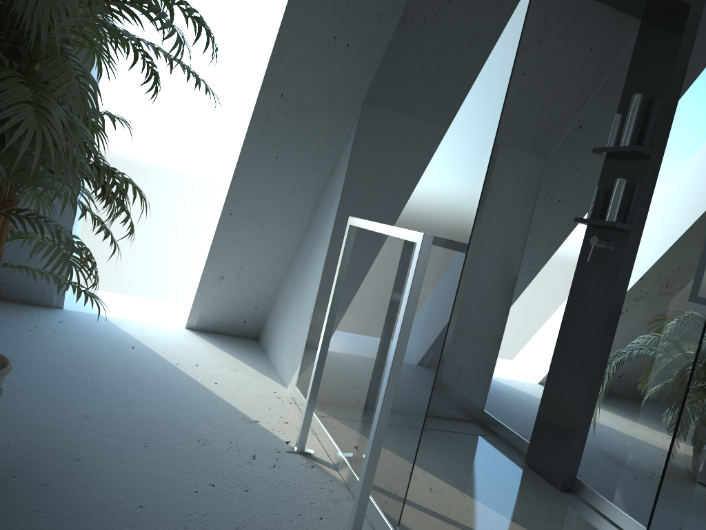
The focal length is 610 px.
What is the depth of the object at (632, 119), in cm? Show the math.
Edge pixels: (639, 93), (624, 146)
Physical size ≈ 21.6 cm
Size in the image = √((639 − 624)² + (146 − 93)²) = 55 px
Distance = focal length × physical size / size in the image = 610 × 21.6 / 55 = 239.6 cm
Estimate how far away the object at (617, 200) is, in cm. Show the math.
Edge pixels: (621, 177), (610, 221)
Physical size ≈ 17.7 cm
Size in the image = √((621 − 610)² + (221 − 177)²) = 45 px
Distance = focal length × physical size / size in the image = 610 × 17.7 / 45 = 239.9 cm
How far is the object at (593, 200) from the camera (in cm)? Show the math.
Edge pixels: (597, 185), (590, 219)
Physical size ≈ 14.3 cm
Size in the image = √((597 − 590)² + (219 − 185)²) = 35 px
Distance = focal length × physical size / size in the image = 610 × 14.3 / 35 = 249.2 cm
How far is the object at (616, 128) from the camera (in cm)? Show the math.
Edge pixels: (620, 113), (611, 147)
Physical size ≈ 13.9 cm
Size in the image = √((620 − 611)² + (147 − 113)²) = 35 px
Distance = focal length × physical size / size in the image = 610 × 13.9 / 35 = 242.3 cm
